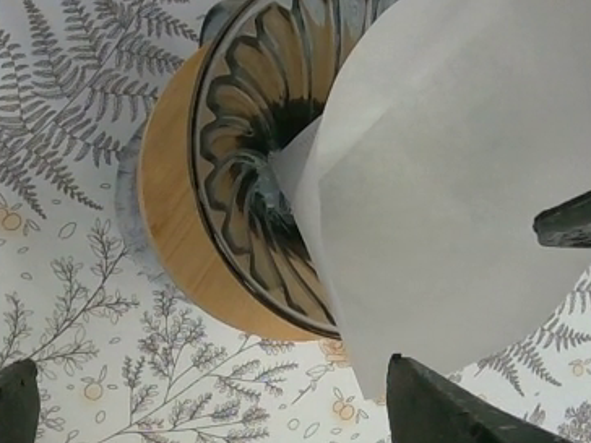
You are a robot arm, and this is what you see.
- How far forward along the approach axis does the ribbed bowl at x=276, y=57 sit relative to the gripper's fingertips? Answer in centimetres. Return JSON.
- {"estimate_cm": 9.3}
- Left/right offset of the ribbed bowl at x=276, y=57 with respect to the end effector? Answer in centimetres. Return JSON. Count right as positive.
- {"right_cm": 1.9}
